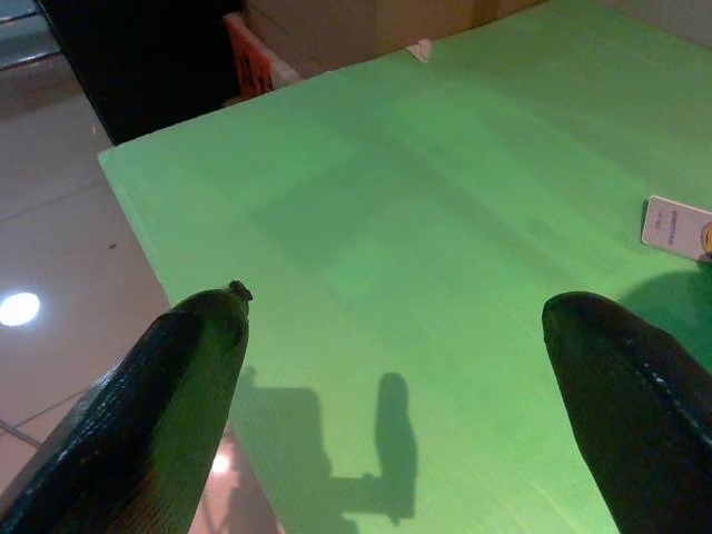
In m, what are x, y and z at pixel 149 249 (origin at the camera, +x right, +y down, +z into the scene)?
(-0.156, -0.013, 0.330)

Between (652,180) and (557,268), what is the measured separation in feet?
0.479

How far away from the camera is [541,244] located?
335mm

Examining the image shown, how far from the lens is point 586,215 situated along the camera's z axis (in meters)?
0.355

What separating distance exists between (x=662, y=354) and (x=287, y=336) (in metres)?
0.236

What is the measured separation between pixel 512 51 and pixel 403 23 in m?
0.132

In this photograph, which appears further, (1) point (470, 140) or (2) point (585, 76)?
(2) point (585, 76)

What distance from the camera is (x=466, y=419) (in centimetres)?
25.4

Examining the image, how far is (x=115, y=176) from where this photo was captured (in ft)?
1.239

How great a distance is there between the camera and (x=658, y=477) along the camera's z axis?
0.064 m

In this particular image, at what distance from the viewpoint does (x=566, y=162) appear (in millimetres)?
395

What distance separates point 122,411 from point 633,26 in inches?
27.87

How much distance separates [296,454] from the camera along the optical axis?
0.796 ft

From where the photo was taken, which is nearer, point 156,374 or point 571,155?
point 156,374

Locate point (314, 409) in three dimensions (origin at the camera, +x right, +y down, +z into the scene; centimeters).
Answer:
(-2.7, 8.1, 25.7)

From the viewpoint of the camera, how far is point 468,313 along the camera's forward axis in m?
0.296

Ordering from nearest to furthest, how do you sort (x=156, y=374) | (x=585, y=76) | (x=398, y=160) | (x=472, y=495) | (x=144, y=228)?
(x=156, y=374)
(x=472, y=495)
(x=144, y=228)
(x=398, y=160)
(x=585, y=76)

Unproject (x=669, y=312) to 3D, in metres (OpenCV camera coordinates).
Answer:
(0.207, 0.030, 0.302)

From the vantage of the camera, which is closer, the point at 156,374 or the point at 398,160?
the point at 156,374

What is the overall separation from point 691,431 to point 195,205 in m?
0.353

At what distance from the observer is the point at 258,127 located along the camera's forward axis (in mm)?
418

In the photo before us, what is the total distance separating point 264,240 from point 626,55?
0.481 m

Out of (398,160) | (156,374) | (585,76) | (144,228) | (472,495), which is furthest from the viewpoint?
(585,76)
